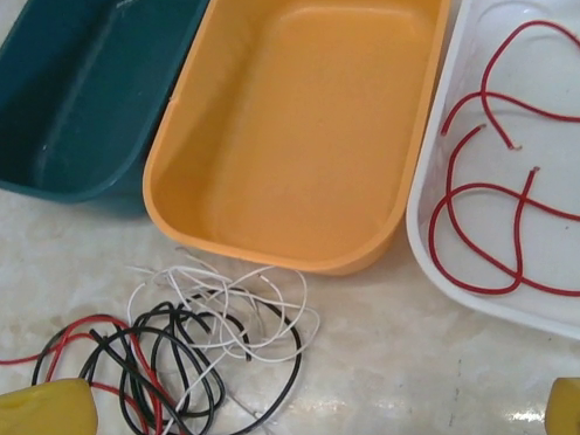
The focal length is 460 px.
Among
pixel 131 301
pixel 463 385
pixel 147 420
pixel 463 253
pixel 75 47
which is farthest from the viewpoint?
pixel 75 47

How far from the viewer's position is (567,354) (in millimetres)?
247

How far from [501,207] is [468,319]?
7.4 centimetres

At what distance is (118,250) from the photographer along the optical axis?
35.7 cm

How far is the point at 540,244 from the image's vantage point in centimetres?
26.9

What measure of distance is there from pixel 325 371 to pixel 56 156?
0.293m

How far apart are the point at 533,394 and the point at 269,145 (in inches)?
9.37

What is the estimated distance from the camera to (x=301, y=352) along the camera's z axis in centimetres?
28.8

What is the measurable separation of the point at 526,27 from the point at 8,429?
36.2 centimetres

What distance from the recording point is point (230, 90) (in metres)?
0.356

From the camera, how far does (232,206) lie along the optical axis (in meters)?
0.338

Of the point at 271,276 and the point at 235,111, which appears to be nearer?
the point at 271,276

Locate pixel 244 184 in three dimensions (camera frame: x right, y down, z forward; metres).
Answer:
(-0.033, -0.024, 0.342)

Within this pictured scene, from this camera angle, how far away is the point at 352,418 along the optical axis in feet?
0.882

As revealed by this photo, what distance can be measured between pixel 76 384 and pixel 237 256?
6.49 inches

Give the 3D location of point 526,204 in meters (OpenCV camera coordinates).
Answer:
(0.149, -0.009, 0.280)

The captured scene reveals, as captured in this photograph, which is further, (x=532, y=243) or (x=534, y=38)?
(x=534, y=38)

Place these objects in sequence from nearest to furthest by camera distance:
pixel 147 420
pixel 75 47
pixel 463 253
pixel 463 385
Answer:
pixel 463 385, pixel 463 253, pixel 147 420, pixel 75 47

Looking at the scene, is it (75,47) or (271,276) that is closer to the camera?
(271,276)

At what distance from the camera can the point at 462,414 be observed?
0.828 feet

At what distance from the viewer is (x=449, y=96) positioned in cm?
26.7

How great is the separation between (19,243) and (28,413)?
14.11 inches

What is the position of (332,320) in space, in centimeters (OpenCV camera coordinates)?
(2.7, 6.6, 29.2)
